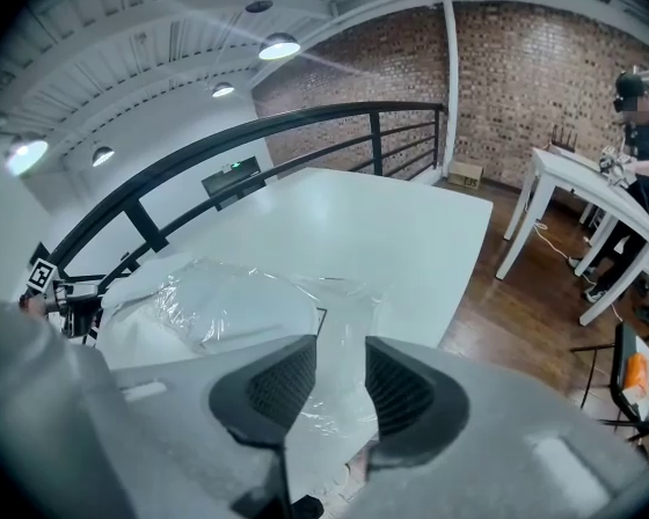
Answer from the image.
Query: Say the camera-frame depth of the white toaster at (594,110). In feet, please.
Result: Not in this picture.
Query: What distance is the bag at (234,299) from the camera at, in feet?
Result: 0.7 ft.
